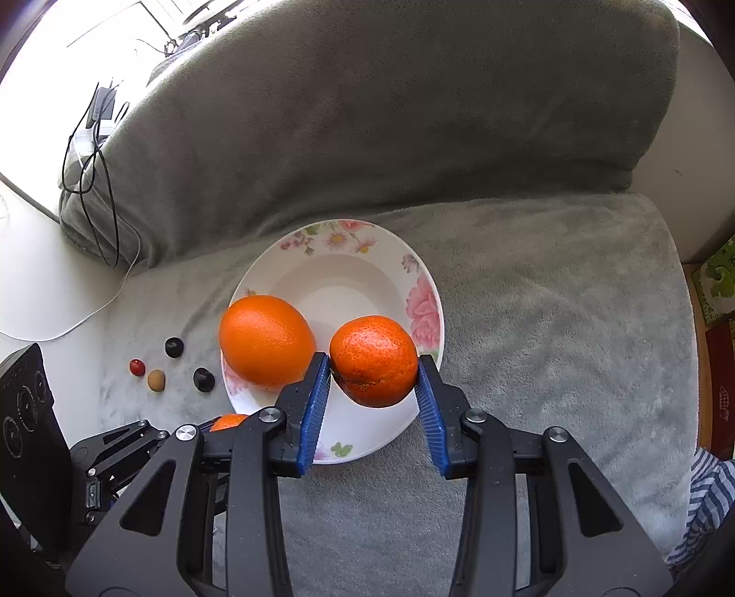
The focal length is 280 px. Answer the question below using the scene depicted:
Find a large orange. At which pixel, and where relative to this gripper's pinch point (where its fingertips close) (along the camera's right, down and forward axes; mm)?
[267, 340], offset (-65, -5, 39)

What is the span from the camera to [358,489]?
0.17m

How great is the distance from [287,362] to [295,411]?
3.72 inches

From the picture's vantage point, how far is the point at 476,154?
19.4cm

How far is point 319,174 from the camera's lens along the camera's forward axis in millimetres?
233

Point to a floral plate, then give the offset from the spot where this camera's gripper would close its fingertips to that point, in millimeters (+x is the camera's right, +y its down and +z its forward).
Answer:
(427, 303), offset (36, -28, 45)

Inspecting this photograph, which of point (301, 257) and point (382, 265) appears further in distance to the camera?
point (301, 257)

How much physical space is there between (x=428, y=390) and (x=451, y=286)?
0.12 m

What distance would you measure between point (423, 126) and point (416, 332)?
14.7 centimetres

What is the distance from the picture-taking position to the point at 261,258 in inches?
9.20

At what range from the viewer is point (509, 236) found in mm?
197

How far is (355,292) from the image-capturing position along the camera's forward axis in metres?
0.22

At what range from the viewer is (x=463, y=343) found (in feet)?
0.60

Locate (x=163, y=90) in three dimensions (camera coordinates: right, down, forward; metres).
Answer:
(-0.162, -0.157, 0.136)

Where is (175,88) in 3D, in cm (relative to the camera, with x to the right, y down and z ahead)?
(-14.9, -15.5, 13.7)

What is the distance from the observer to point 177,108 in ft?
0.51

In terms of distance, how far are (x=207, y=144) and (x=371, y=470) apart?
29.3cm

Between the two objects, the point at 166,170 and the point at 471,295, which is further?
the point at 166,170

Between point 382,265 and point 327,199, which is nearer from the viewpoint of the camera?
point 382,265
